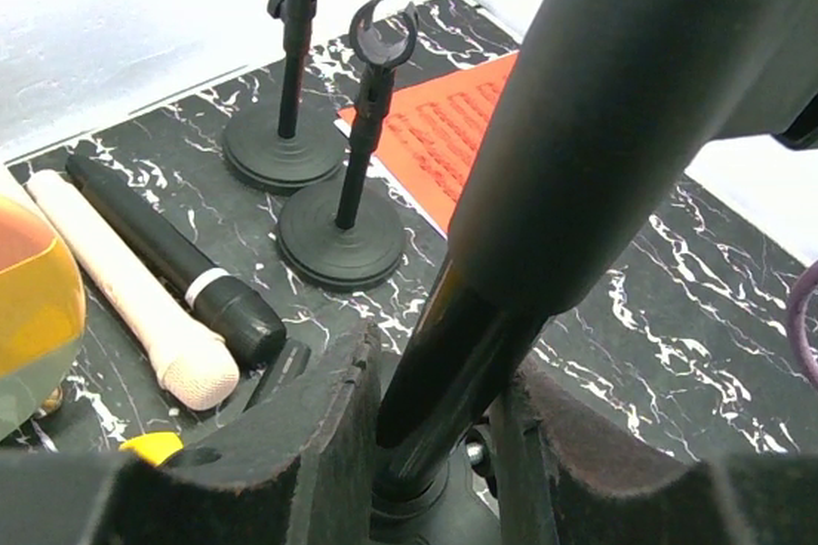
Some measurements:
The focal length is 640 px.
forward gripper travel left to the cream microphone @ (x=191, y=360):
13.6 cm
the cream microphone left-right relation to gripper:
left
